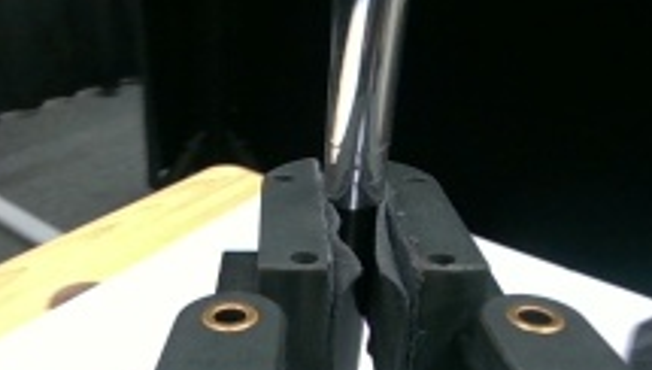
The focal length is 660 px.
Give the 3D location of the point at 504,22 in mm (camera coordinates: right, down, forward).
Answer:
(241, -218, 925)

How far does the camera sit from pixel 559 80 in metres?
0.898

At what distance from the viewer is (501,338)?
74 mm

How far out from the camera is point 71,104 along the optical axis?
2590 millimetres

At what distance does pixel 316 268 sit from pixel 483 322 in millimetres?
21

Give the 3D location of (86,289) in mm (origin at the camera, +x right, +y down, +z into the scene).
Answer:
(-176, 77, 470)

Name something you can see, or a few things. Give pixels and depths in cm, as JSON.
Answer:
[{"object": "pen", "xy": [368, 50], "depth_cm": 9.9}]

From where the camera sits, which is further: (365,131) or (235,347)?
(365,131)

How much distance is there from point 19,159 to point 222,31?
3.484 ft

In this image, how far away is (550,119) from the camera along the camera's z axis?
3.018 ft

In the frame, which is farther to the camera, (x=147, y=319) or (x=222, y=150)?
(x=222, y=150)

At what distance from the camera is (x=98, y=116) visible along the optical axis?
249.8 cm

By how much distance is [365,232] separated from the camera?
10.9cm

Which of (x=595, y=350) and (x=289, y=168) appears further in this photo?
(x=289, y=168)

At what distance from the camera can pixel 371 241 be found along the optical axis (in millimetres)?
109

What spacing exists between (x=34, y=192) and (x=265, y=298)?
199.8 centimetres

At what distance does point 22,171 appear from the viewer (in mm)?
2008

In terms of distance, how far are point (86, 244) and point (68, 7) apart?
7.059 ft
